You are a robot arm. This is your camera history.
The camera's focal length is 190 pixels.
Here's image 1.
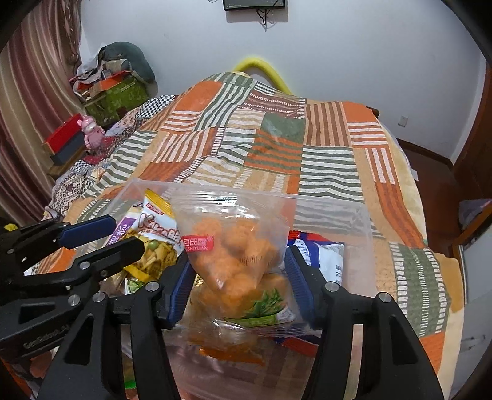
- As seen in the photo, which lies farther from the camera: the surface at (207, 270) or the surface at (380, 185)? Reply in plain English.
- Seen from the camera, of the surface at (207, 270) and the surface at (380, 185) the further one is the surface at (380, 185).
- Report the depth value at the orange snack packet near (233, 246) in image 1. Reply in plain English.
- Judging by eye, the orange snack packet near (233, 246) in image 1 is 3.9 inches from the camera.
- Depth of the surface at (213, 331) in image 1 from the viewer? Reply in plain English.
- The camera is separated from the surface at (213, 331) in image 1 by 4.0 inches.
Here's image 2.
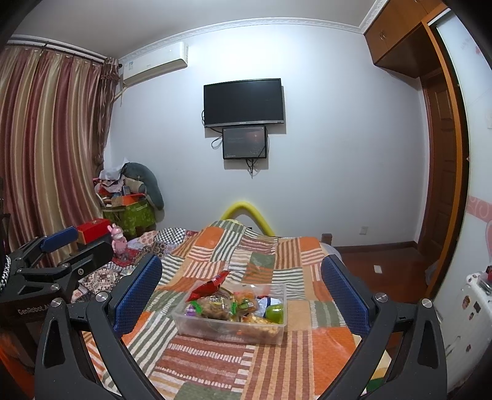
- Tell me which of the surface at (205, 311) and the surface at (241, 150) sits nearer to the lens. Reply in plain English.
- Out of the surface at (205, 311) and the surface at (241, 150), closest to the camera is the surface at (205, 311).
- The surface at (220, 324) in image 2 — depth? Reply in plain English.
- The range from the camera to the surface at (220, 324) in image 2 is 13.3 inches.
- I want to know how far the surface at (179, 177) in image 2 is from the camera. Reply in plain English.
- The distance from the camera to the surface at (179, 177) in image 2 is 73.9 inches.
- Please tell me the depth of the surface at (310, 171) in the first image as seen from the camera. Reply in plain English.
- Relative to the camera, the surface at (310, 171) in the first image sits at a depth of 14.2 inches.
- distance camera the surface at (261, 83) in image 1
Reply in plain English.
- The estimated depth of the surface at (261, 83) in image 1 from the camera is 25.0 inches.
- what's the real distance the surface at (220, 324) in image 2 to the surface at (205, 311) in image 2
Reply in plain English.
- The straight-line distance between the surface at (220, 324) in image 2 and the surface at (205, 311) in image 2 is 1.8 inches.
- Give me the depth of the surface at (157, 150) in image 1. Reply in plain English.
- Measured from the camera, the surface at (157, 150) in image 1 is 18.7 inches away.
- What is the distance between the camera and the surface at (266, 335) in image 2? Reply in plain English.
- The picture puts the surface at (266, 335) in image 2 at a depth of 12.8 inches.
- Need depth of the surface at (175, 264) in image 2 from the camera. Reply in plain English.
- The camera is separated from the surface at (175, 264) in image 2 by 31.7 inches.
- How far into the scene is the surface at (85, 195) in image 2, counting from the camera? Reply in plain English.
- The picture puts the surface at (85, 195) in image 2 at a depth of 58.3 inches.
